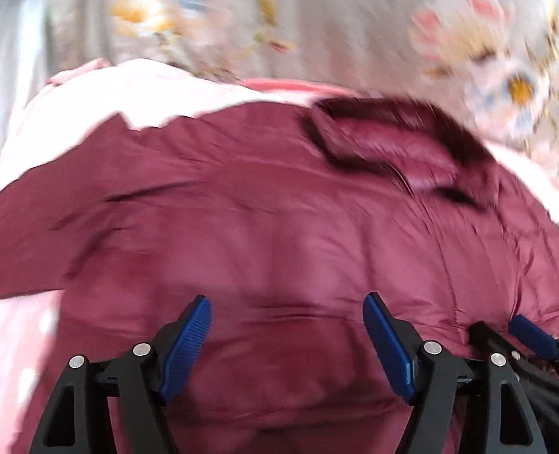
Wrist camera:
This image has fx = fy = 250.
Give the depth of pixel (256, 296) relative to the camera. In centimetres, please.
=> 13.4 cm
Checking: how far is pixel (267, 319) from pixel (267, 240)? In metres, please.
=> 0.054 m
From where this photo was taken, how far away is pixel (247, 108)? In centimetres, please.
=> 26.7 cm
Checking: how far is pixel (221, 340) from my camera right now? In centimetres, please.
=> 11.5 cm
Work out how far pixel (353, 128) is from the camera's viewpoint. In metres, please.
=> 0.275 m
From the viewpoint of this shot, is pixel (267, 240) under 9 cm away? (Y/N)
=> N
